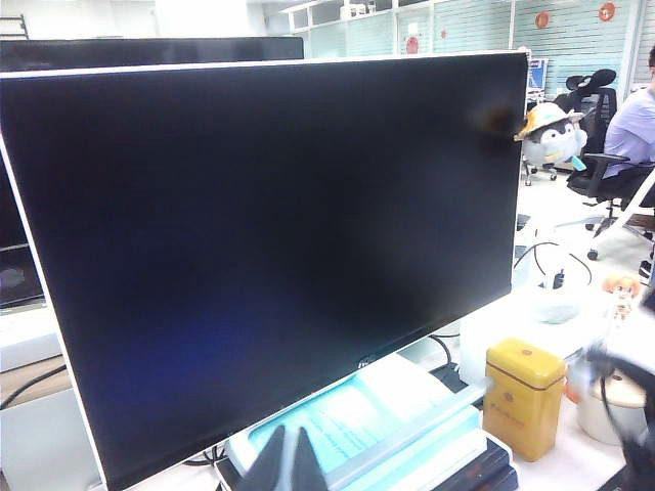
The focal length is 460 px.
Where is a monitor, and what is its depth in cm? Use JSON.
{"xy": [266, 246], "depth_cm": 38.7}
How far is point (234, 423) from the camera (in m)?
0.42
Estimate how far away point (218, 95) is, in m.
0.33
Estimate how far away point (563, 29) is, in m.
3.46
